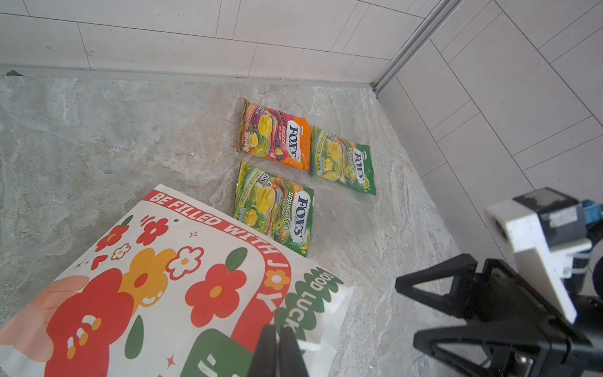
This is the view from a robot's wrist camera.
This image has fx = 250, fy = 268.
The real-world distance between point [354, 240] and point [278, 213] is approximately 18 centimeters.
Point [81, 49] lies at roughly 41 centimeters from the camera.
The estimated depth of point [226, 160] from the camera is 48 centimeters.
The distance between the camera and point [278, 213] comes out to 48 centimeters.
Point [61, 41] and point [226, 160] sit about 34 centimeters from each other.
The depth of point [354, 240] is 54 centimeters.
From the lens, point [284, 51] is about 61 centimeters away.
